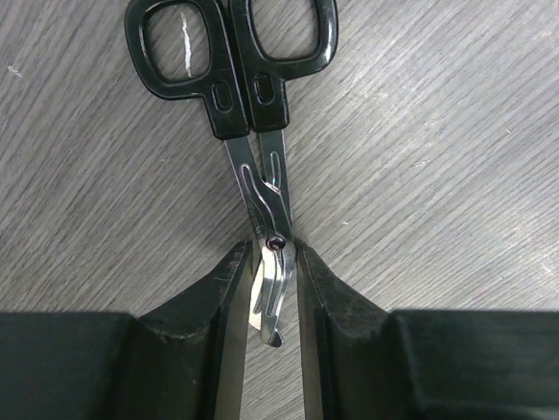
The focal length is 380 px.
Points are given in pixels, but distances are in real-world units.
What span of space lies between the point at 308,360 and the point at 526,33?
0.114 m

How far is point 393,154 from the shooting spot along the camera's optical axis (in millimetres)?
131

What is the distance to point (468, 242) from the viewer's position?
0.149 meters

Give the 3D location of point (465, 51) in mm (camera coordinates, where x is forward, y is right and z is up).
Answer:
(115, 57, 49)

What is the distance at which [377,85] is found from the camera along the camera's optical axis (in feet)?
0.394

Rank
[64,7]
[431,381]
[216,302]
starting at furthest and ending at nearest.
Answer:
[64,7] → [216,302] → [431,381]

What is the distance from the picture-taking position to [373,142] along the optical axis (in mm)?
129

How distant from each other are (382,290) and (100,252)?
0.388 ft

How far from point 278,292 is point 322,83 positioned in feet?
0.278

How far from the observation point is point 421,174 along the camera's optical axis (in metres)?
0.135

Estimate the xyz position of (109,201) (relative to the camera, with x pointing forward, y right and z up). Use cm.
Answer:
(14.1, -6.4, 0.3)

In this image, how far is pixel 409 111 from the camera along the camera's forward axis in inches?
4.89

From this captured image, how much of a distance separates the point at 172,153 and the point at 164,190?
0.015 m

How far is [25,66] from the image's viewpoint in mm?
118

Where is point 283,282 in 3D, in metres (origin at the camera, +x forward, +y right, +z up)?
(0.154, 0.002, -0.030)

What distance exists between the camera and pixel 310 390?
0.295ft

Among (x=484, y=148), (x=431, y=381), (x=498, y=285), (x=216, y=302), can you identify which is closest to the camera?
(x=431, y=381)

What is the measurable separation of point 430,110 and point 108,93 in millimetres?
106

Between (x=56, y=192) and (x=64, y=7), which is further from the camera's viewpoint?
(x=56, y=192)

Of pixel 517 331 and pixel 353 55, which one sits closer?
pixel 517 331

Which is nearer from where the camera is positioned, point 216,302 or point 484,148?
point 216,302

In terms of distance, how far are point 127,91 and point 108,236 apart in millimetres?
59

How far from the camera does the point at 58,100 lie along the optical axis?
0.123 metres
